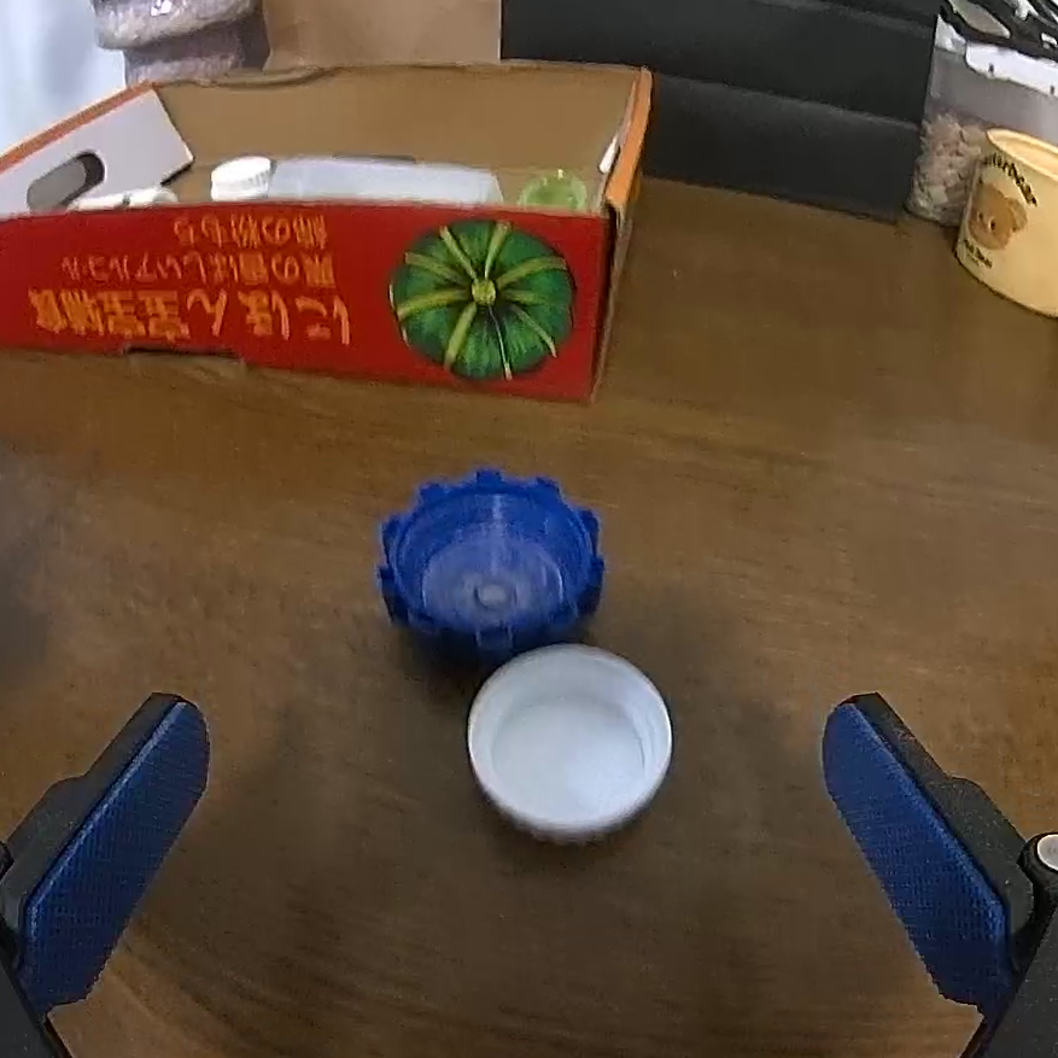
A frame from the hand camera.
Judging by depth from the camera, is the green pumpkin closer or farther than the white ribbed plastic cap at (568, 757)?
A) closer
B) farther
B)
Given a maximum jaw aperture of 84 mm, is the green pumpkin narrow enough to be grasped between the jaws?
A) Yes
B) No
A)
In camera-relative terms, what left/right, up/down and forward/back movement carries the green pumpkin at (483, 300) to the position of the blue notched plastic cap at (490, 582)?
A) right by 4 mm, then up by 81 mm, then back by 38 mm
B) right by 4 mm, then down by 81 mm, then back by 38 mm
B)
